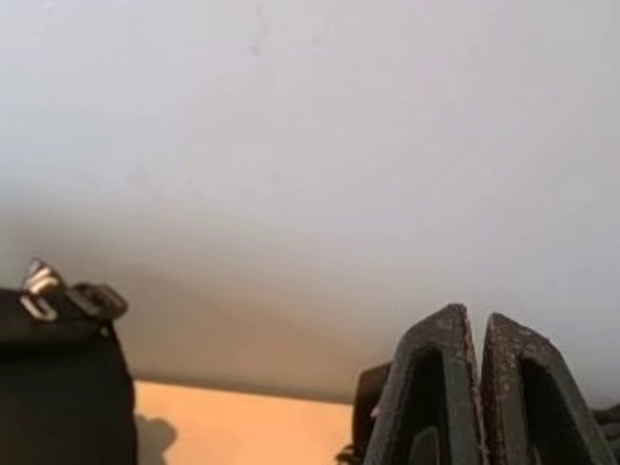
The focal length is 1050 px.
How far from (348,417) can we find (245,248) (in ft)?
0.556

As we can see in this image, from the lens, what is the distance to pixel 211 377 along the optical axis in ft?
2.834

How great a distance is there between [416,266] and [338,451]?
160 millimetres

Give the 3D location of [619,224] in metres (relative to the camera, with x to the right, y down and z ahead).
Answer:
(0.205, -0.005, 0.685)

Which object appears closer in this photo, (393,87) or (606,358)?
(393,87)

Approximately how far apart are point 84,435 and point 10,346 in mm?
70

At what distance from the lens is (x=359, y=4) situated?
63.1 centimetres

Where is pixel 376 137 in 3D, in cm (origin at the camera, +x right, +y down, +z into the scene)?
(4.3, -5.9, 68.4)

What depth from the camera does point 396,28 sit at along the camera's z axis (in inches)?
24.98

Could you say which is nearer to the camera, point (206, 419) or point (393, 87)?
point (393, 87)

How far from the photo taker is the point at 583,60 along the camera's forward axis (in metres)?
0.622

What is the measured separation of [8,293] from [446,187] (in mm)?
292

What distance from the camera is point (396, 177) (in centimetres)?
70.0

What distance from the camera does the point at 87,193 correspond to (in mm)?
762

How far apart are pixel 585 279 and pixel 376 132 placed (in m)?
0.180

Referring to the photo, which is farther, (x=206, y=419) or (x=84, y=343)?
(x=206, y=419)

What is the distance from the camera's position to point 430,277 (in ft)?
2.451

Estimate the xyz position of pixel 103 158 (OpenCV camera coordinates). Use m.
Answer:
(-0.139, -0.047, 0.739)

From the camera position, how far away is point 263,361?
835 millimetres

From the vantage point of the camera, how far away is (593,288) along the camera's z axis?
2.374ft

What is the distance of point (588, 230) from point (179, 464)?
0.354 meters
